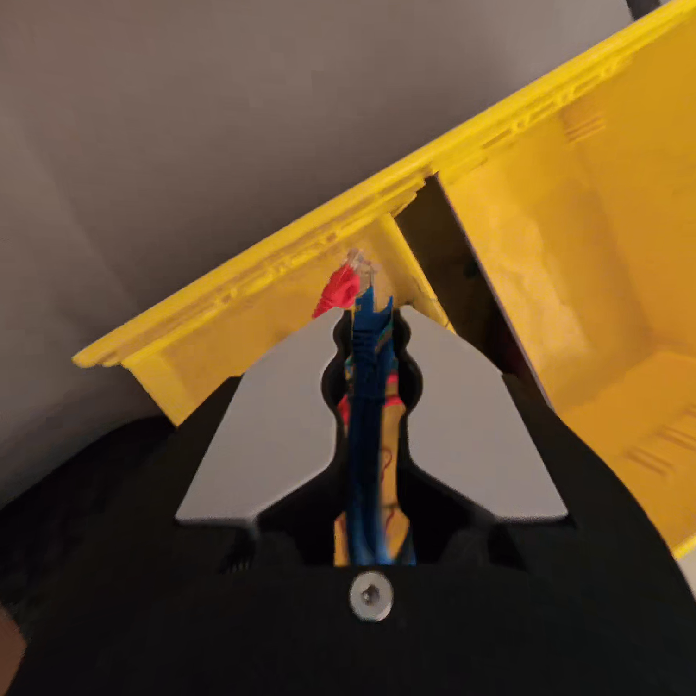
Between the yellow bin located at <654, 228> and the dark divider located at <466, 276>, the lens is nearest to the dark divider.
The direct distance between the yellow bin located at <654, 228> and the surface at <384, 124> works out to 176 millimeters.
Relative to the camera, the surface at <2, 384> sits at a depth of 215 millimeters.
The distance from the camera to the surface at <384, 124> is 216 millimeters.
